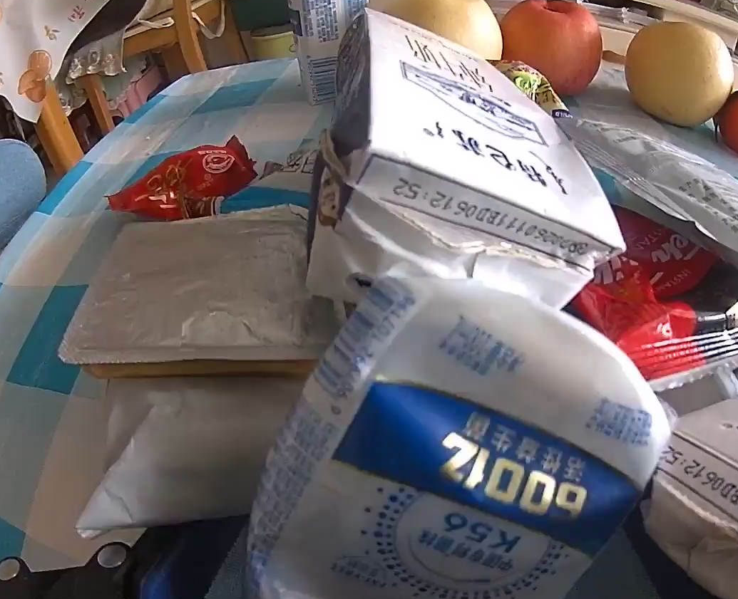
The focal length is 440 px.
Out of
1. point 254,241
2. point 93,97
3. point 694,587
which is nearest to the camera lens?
point 694,587

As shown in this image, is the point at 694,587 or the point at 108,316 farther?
the point at 108,316

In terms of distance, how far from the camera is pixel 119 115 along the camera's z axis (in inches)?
51.78

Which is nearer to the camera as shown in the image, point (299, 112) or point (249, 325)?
point (249, 325)

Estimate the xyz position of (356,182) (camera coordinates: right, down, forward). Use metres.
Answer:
(-0.002, -0.019, 0.068)

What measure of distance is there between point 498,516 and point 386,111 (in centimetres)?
6.9

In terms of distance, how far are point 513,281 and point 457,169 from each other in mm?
22

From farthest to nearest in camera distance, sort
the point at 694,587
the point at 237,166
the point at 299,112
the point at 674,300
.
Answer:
1. the point at 299,112
2. the point at 237,166
3. the point at 674,300
4. the point at 694,587

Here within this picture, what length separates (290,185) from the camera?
0.444 feet

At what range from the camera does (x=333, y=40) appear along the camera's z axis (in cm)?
23.6

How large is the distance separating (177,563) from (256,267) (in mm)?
77

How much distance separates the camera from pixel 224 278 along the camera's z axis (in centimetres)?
11.6

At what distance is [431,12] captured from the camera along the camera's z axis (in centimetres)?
20.5

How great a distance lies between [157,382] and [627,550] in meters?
0.131

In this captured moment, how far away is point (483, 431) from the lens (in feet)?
0.179

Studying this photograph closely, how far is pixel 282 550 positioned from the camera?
0.193ft

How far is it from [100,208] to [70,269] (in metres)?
0.050

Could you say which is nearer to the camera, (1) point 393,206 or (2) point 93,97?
(1) point 393,206

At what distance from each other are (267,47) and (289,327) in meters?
1.437

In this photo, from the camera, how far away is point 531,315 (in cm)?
5.8

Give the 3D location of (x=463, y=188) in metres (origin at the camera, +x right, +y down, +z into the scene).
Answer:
(0.015, -0.018, 0.068)

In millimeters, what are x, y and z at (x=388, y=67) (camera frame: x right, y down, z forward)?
(3, -53, 90)

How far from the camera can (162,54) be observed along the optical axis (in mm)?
1464
